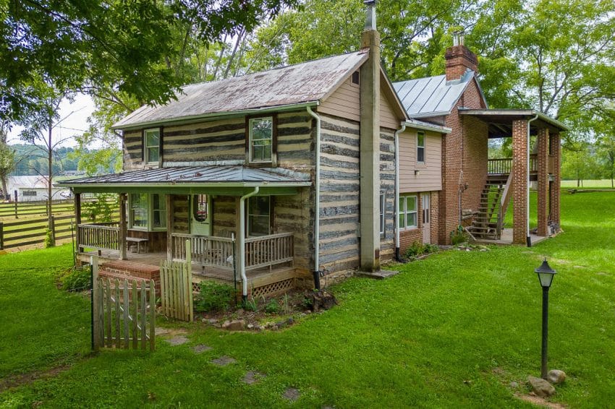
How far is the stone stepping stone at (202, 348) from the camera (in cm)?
760.9
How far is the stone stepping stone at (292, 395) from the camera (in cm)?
594.9
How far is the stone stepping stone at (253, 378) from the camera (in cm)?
646.5
